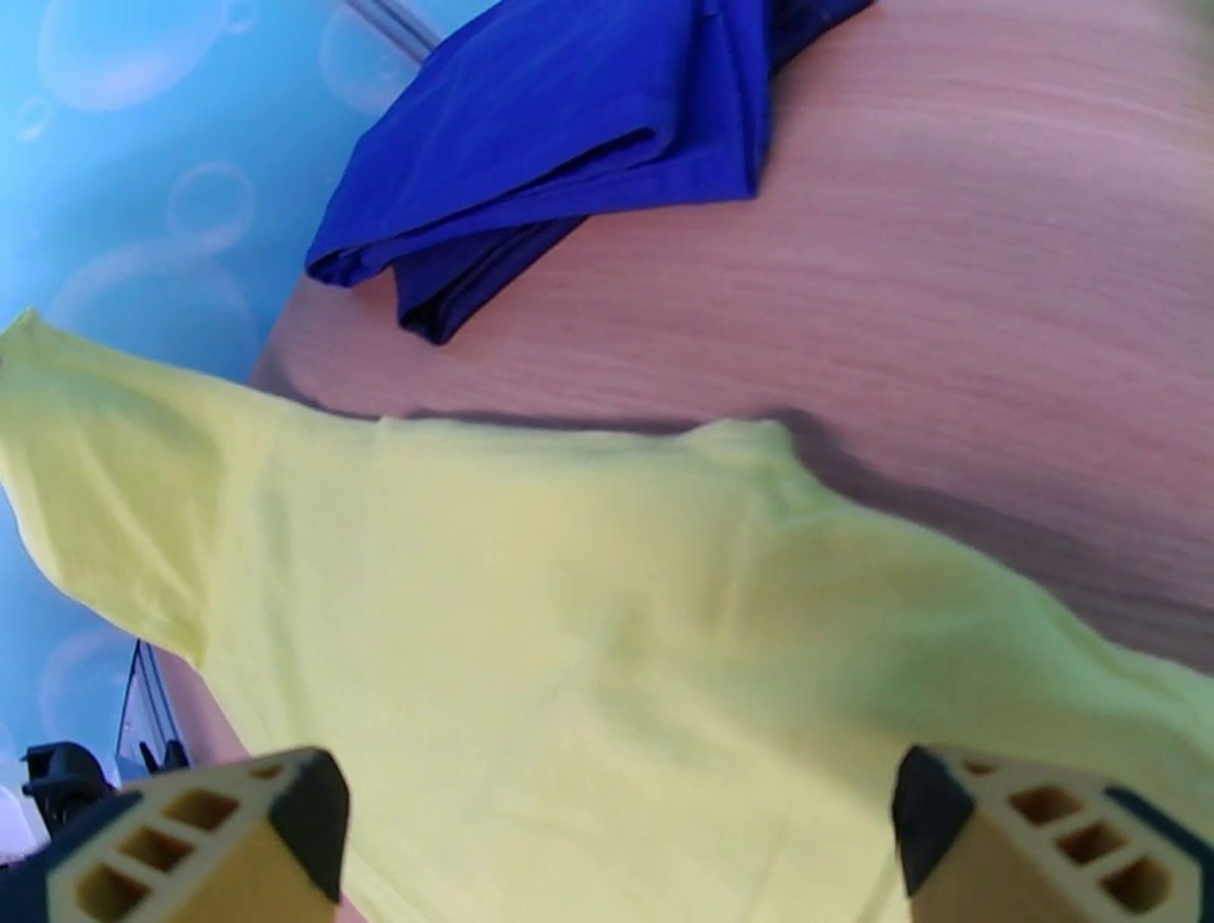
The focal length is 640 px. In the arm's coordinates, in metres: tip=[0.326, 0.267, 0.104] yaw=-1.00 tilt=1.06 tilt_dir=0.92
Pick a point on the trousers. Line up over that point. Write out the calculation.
Trousers: pixel (584, 114)
Spot straight below the gripper: (788, 779)
Error right in the image ≈ -0.035 m
Error up in the image ≈ 0.249 m
Image right, in the arm's axes = (cos(yaw), sin(yaw)) = (cos(-1.00), sin(-1.00)) = (0.540, -0.841)
Image up, in the arm's axes = (-sin(yaw), cos(yaw)) = (0.841, 0.540)
Move = error right × image right + error up × image up = -0.035 × (0.540, -0.841) + 0.249 × (0.841, 0.540) = (0.191, 0.164) m
New position = tip + move = (0.326, 0.267) + (0.191, 0.164) = (0.517, 0.431) m
Length of the move = √(0.191² + 0.164²) = 0.252 m
Lined up already (within 0.02 m)? 0.252 ≥ 0.02, so no
